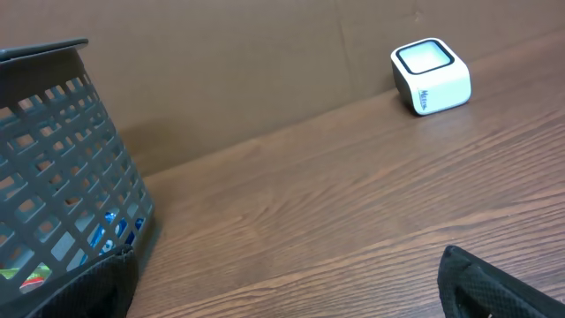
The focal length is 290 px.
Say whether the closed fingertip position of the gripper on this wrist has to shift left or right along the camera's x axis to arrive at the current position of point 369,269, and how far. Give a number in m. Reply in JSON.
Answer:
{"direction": "right", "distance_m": 0.084}

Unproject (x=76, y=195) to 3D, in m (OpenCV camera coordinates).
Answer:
(-0.210, 0.036, 0.288)

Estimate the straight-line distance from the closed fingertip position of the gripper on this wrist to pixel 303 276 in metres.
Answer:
0.22

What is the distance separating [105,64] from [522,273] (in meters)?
0.70

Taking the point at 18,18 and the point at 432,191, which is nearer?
the point at 432,191

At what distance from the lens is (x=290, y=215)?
0.38 meters

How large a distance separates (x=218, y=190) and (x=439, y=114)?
0.39 m

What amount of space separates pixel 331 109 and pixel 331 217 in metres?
0.33

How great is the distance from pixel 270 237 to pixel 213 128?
357 mm

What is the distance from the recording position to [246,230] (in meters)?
0.39

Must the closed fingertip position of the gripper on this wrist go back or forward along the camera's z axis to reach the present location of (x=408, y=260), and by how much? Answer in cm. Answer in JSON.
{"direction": "forward", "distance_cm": 17.4}

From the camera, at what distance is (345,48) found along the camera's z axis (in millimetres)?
575

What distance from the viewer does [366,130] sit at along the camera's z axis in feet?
1.65

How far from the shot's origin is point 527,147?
1.101 feet

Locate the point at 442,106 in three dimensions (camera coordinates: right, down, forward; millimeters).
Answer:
(259, -87, 463)

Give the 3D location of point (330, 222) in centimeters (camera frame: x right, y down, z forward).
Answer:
(5.7, 7.5, 34.6)

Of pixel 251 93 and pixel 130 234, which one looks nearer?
pixel 130 234

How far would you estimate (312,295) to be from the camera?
273 mm

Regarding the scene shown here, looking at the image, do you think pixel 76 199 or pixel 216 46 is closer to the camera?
pixel 76 199

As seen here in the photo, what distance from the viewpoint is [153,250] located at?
418 millimetres

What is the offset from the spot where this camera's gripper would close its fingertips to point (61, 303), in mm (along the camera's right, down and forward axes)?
(-49, -1, -31)

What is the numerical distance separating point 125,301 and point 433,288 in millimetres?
96

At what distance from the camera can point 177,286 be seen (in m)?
0.34

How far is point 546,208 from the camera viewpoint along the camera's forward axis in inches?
10.42

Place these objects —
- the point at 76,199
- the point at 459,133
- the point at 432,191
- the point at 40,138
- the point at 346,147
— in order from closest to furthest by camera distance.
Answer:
the point at 40,138, the point at 76,199, the point at 432,191, the point at 459,133, the point at 346,147

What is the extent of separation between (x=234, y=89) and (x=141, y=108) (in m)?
0.20

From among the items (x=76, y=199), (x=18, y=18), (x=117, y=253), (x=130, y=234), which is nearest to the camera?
(x=117, y=253)
